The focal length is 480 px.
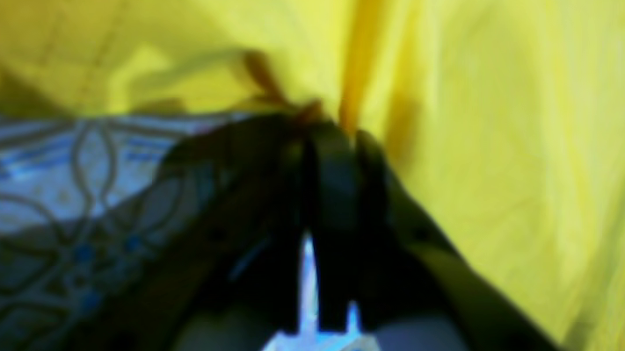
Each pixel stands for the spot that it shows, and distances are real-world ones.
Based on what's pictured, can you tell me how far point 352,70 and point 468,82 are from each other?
5.7 cm

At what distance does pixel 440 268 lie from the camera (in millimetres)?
77

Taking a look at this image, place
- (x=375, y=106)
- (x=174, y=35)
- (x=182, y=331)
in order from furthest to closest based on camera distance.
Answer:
1. (x=375, y=106)
2. (x=174, y=35)
3. (x=182, y=331)

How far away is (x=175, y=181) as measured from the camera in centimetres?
10.4

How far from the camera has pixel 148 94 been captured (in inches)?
3.71

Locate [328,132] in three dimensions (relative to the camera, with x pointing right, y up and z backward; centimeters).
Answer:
(0.4, 1.0, -11.4)

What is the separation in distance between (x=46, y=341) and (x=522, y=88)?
0.184 meters

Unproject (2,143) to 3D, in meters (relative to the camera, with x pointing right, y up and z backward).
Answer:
(-0.053, 0.005, -0.084)

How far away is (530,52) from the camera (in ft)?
0.630

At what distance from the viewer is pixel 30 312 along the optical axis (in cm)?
9.1

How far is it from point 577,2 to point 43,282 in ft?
0.753

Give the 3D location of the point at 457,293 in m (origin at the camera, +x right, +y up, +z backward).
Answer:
(0.022, -0.018, -0.071)

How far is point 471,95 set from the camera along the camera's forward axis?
0.170 meters

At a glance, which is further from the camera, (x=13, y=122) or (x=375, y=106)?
(x=375, y=106)

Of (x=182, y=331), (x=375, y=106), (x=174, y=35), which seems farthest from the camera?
(x=375, y=106)

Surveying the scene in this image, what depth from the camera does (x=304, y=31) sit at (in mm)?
116

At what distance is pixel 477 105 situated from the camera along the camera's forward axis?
0.174m

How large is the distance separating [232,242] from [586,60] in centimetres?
21.9

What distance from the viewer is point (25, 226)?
0.088 meters

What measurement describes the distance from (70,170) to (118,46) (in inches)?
1.00

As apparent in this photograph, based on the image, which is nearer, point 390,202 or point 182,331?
point 182,331

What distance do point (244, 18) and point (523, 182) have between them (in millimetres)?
160
